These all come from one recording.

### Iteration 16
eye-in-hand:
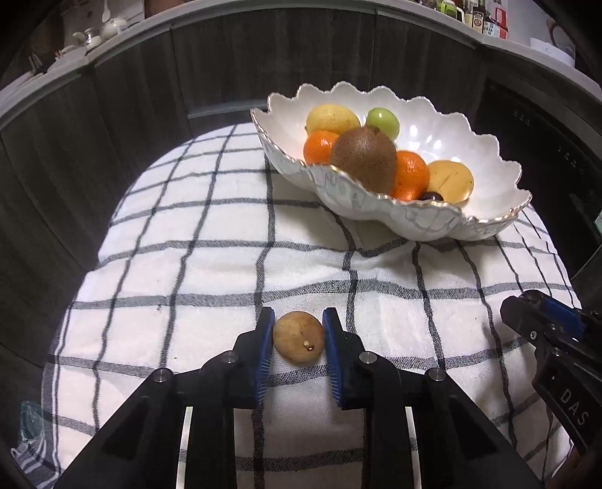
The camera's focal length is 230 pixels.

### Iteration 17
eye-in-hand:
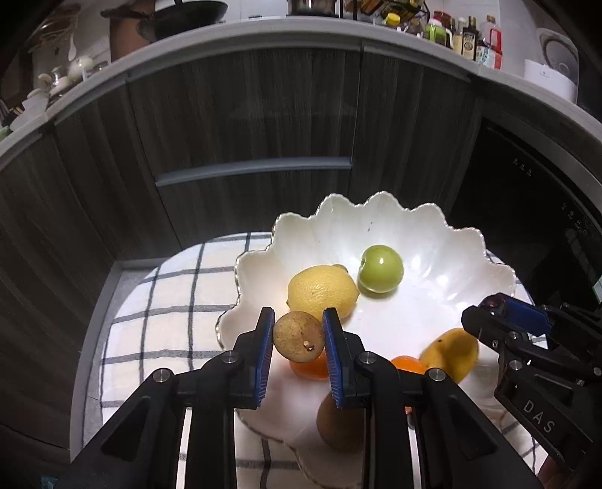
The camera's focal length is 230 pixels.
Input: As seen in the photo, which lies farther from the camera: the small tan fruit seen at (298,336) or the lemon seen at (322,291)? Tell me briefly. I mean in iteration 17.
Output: The more distant is the lemon.
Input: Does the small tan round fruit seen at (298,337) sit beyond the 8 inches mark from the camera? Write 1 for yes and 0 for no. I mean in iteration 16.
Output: 0
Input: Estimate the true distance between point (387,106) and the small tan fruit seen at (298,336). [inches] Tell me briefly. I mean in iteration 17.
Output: 24.3 inches
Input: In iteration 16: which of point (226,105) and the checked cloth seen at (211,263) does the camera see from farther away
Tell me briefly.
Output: Looks like point (226,105).
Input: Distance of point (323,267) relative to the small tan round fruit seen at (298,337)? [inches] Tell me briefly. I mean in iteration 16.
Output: They're about 2.4 inches apart.
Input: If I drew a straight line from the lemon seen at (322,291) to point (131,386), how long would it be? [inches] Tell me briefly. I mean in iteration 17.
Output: It comes to 8.6 inches.
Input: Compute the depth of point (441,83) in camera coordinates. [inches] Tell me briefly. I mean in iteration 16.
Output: Its depth is about 18.9 inches.
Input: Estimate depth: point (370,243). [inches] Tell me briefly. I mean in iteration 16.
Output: Around 6.7 inches.
